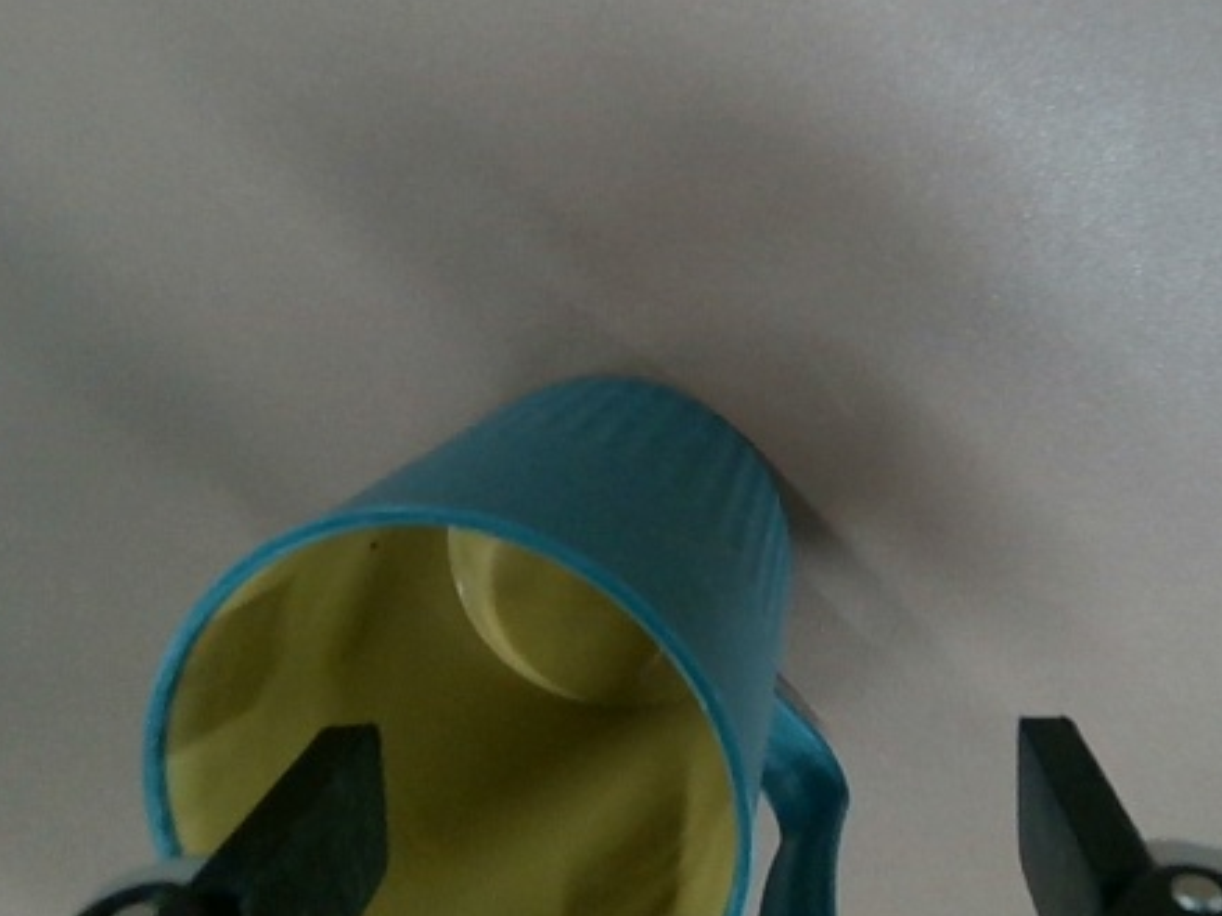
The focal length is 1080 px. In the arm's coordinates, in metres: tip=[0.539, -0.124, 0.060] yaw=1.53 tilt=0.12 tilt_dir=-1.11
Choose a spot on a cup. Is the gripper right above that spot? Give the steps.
Cup: pixel (546, 605)
Where the gripper would land: (747, 584)
Offset right in the image ≈ -0.043 m
Offset up in the image ≈ -0.005 m
Image right, in the arm's axes = (cos(yaw), sin(yaw)) = (cos(1.53), sin(1.53)) = (0.041, 0.999)
Image up, in the arm's axes = (-sin(yaw), cos(yaw)) = (-0.999, 0.041)
Move = offset right × image right + offset up × image up = -0.043 × (0.041, 0.999) + (-0.005) × (-0.999, 0.041) = (0.003, -0.043) m
New position = tip + move = (0.539, -0.124) + (0.003, -0.043) = (0.542, -0.167) m
Length of the move = √(0.003² + (-0.043)²) = 0.043 m
Lined up (within 0.02 m)? 0.043 ≥ 0.02, so no
